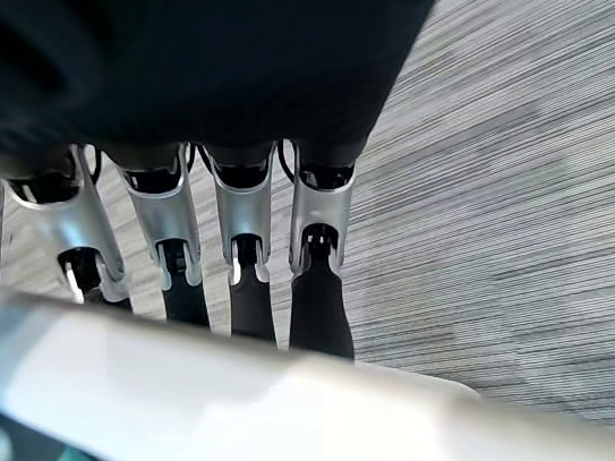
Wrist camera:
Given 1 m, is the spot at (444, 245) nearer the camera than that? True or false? true
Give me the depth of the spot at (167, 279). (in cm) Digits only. 13.1
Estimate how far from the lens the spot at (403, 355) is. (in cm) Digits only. 57.7
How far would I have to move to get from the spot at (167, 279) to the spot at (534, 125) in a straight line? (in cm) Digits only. 61.0
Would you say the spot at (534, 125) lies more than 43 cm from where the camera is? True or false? true
